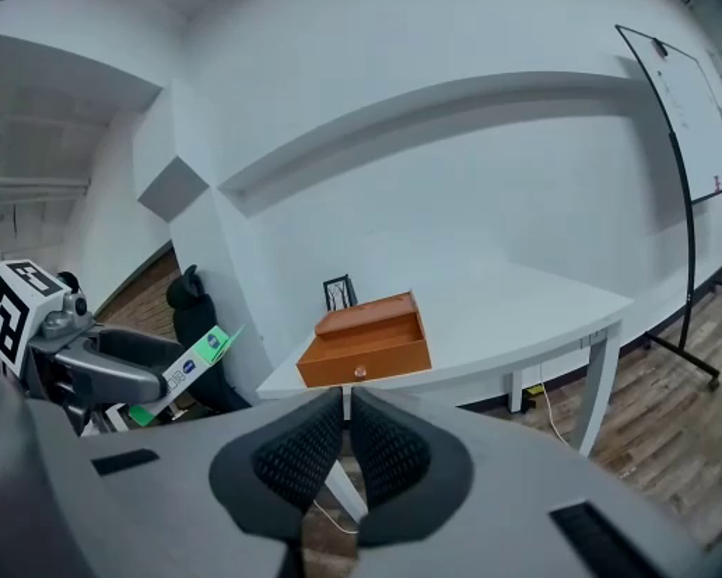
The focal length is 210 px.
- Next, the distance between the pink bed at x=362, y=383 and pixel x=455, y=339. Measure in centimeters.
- no pink bed visible
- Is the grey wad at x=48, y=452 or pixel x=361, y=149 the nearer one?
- not visible
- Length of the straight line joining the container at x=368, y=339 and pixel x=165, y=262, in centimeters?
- 164.9 centimeters
